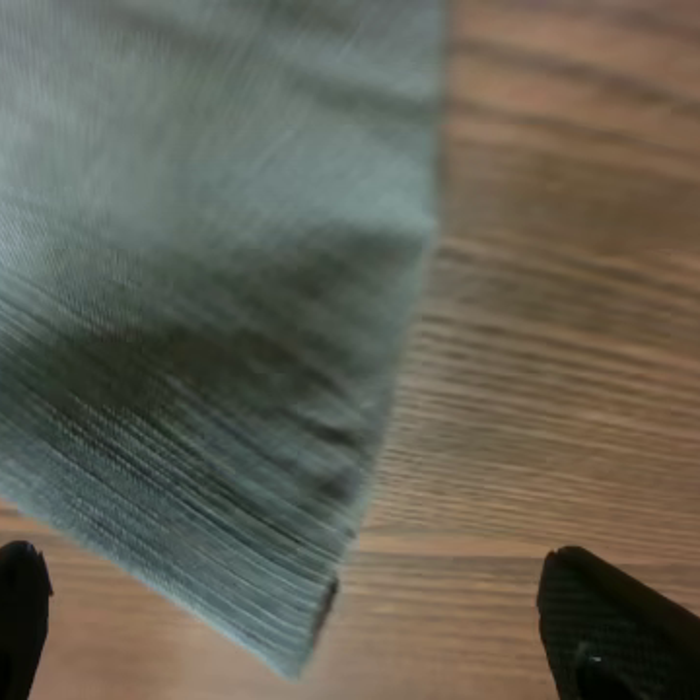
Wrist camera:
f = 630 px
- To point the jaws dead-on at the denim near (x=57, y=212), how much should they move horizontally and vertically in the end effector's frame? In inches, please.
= left 1.9, up 1.7
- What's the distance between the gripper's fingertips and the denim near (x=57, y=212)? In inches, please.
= 3.4
